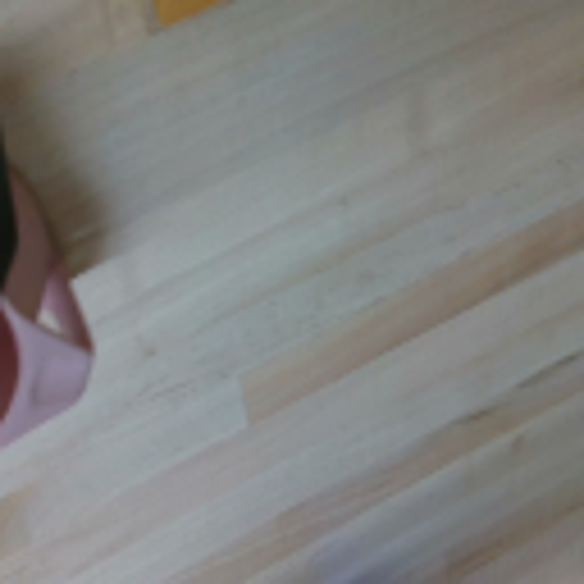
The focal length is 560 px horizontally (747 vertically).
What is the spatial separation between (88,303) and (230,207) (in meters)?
0.10

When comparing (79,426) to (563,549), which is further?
(563,549)

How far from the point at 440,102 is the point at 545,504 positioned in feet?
1.04

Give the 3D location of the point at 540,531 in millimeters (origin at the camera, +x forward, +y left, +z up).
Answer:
(548, -239, -174)

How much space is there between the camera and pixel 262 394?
16.92 inches

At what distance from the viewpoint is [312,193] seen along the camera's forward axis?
393 millimetres

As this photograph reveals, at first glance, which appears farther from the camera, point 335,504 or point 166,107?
point 335,504

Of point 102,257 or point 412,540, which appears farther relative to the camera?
point 412,540

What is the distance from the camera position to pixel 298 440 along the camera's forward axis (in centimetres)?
44.9

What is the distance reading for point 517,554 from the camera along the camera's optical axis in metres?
0.55

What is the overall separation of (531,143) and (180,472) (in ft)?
1.06

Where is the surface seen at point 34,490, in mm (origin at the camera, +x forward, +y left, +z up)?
(406, 184, -107)

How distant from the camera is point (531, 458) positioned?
1.695ft

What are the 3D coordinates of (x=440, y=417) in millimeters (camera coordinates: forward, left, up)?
(477, -124, -80)

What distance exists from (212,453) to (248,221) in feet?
0.46

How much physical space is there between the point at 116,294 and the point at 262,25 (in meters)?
0.16

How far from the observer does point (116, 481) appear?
1.378 ft

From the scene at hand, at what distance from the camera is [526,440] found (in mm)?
509

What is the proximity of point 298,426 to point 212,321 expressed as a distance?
10.0cm

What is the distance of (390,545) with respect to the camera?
0.51m

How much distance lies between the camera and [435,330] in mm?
451
